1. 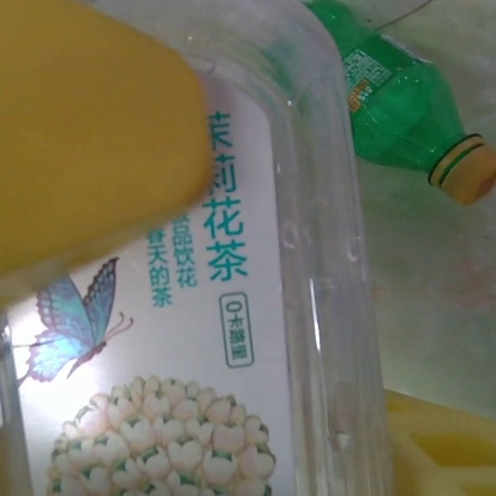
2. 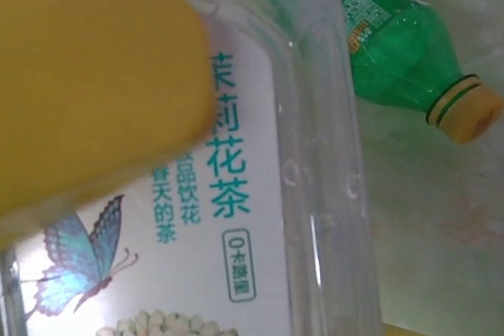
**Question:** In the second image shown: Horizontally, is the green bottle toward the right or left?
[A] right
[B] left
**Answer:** [A]

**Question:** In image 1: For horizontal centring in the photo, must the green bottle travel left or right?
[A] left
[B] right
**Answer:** [A]

